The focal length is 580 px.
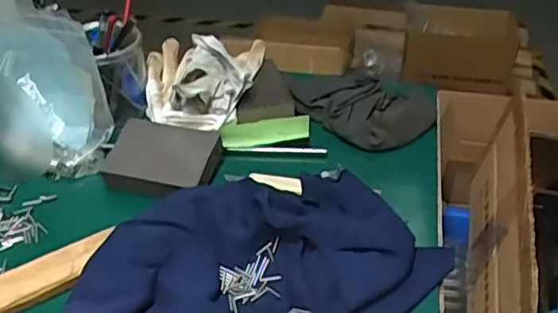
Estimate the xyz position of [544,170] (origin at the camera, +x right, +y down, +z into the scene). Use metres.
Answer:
(0.333, 0.017, 0.733)

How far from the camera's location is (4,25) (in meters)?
0.579

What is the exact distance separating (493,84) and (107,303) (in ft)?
3.852

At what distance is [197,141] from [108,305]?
0.626ft

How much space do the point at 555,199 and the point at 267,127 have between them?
0.459 metres

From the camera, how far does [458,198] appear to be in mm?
1004

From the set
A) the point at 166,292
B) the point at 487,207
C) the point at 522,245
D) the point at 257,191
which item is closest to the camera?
the point at 166,292

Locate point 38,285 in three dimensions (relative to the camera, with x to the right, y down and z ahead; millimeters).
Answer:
(-189, 101, 458)

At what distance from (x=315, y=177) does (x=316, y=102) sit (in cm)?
12.2

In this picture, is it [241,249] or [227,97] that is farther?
[227,97]

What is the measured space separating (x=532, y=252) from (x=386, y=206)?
0.164 m

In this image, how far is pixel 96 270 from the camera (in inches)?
17.68

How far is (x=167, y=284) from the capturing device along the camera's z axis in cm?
44.7

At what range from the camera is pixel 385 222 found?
491 millimetres

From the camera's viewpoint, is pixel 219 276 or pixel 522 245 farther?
pixel 522 245

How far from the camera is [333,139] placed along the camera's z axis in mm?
630

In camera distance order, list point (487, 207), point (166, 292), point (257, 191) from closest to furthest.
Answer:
point (166, 292) < point (257, 191) < point (487, 207)

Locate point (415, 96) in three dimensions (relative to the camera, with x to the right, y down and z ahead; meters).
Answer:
(0.158, -0.070, 0.679)

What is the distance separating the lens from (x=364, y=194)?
1.745 ft

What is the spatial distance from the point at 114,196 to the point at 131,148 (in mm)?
50

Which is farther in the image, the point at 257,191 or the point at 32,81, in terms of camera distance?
the point at 32,81

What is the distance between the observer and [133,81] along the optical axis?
2.148 feet

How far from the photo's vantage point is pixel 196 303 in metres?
0.431
